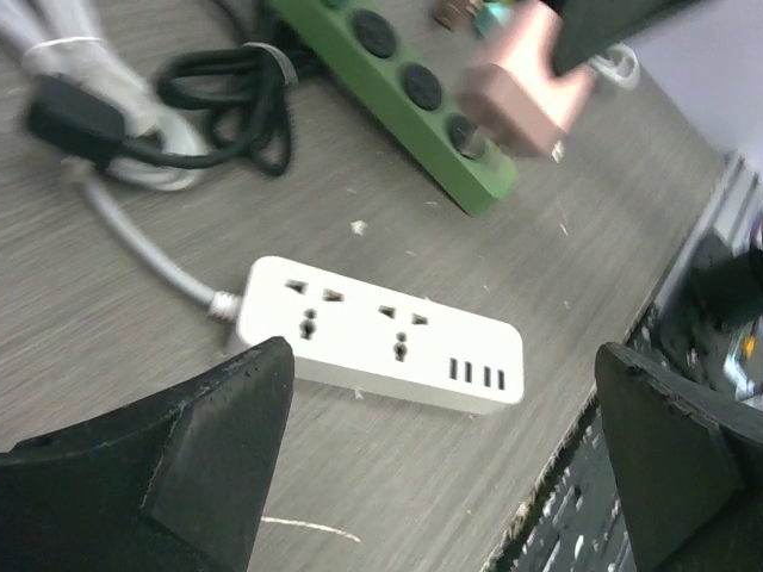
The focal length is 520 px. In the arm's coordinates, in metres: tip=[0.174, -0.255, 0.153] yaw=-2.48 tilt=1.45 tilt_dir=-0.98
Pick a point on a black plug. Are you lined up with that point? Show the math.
Black plug: at (74, 119)
Where the gripper would land if lowered vertically: (314, 457)
Offset right in the image ≈ -0.131 m
Offset up in the image ≈ 0.102 m
Image right, in the arm's axes = (cos(yaw), sin(yaw)) = (cos(-2.48), sin(-2.48)) = (-0.789, -0.614)
Image up, in the arm's axes = (-sin(yaw), cos(yaw)) = (0.614, -0.789)
Move = offset right × image right + offset up × image up = -0.131 × (-0.789, -0.614) + 0.102 × (0.614, -0.789) = (0.166, 0.000) m
Goal = tip + move = (0.174, -0.255) + (0.166, 0.000) = (0.340, -0.255) m
Distance to move = √(0.166² + 0.000²) = 0.166 m
Lined up (within 0.02 m)? 0.166 ≥ 0.02, so no
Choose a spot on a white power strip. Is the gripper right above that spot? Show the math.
White power strip: at (383, 342)
Where the gripper would land if lowered vertically: (314, 457)
Offset right in the image ≈ 0.020 m
Offset up in the image ≈ 0.053 m
Image right, in the arm's axes = (cos(yaw), sin(yaw)) = (cos(-2.48), sin(-2.48)) = (-0.789, -0.614)
Image up, in the arm's axes = (-sin(yaw), cos(yaw)) = (0.614, -0.789)
Move = offset right × image right + offset up × image up = 0.020 × (-0.789, -0.614) + 0.053 × (0.614, -0.789) = (0.017, -0.054) m
Goal = tip + move = (0.174, -0.255) + (0.017, -0.054) = (0.191, -0.309) m
Distance to move = √(0.017² + (-0.054)²) = 0.057 m
Lined up (within 0.02 m)? 0.057 ≥ 0.02, so no
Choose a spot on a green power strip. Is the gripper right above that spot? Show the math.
Green power strip: at (341, 26)
Where the gripper would land if lowered vertically: (314, 457)
Offset right in the image ≈ -0.035 m (measured parallel to the ground, though from here the point appears right of the landing spot)
Offset up in the image ≈ 0.244 m
Image right, in the arm's axes = (cos(yaw), sin(yaw)) = (cos(-2.48), sin(-2.48)) = (-0.789, -0.614)
Image up, in the arm's axes = (-sin(yaw), cos(yaw)) = (0.614, -0.789)
Move = offset right × image right + offset up × image up = -0.035 × (-0.789, -0.614) + 0.244 × (0.614, -0.789) = (0.177, -0.171) m
Goal = tip + move = (0.174, -0.255) + (0.177, -0.171) = (0.351, -0.426) m
Distance to move = √(0.177² + (-0.171)²) = 0.246 m
Lined up (within 0.02 m)? 0.246 ≥ 0.02, so no
